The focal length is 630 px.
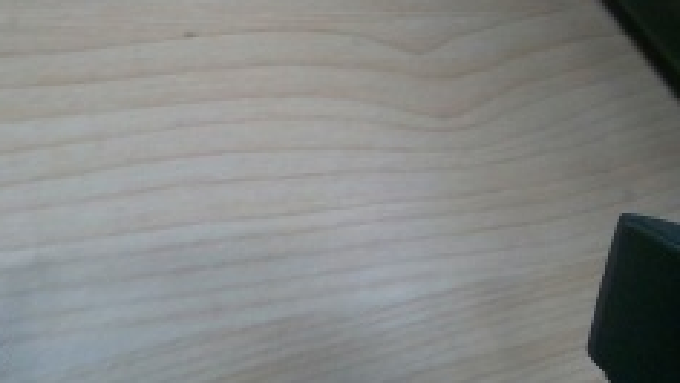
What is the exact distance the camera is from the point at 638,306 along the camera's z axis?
91 millimetres

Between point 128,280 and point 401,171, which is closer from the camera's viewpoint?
point 128,280

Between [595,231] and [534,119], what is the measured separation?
0.120 ft

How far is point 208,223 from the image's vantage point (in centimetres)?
13.6

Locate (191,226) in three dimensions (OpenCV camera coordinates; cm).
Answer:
(-3.3, 0.8, 13.4)

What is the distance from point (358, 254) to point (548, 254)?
0.047 meters

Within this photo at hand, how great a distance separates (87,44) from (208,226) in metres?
0.063

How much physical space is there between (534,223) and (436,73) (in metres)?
0.052

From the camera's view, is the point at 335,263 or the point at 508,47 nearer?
the point at 335,263

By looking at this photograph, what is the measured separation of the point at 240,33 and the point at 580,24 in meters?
0.114

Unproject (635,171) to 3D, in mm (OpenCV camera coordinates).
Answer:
(78, -5, 183)

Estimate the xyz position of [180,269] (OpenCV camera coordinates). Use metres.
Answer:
(-0.034, 0.016, 0.127)

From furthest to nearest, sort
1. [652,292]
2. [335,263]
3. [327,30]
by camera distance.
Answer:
1. [327,30]
2. [335,263]
3. [652,292]

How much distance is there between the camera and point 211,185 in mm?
141

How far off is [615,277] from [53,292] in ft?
0.319

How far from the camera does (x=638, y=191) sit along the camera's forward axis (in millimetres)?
179

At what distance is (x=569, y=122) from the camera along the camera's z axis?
0.188m

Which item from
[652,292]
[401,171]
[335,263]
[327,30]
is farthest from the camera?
[327,30]

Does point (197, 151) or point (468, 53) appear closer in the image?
point (197, 151)

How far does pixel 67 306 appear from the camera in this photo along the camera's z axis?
11.5 cm

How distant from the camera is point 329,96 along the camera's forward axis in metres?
0.169

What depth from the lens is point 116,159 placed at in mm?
138

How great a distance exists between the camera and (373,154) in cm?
16.1
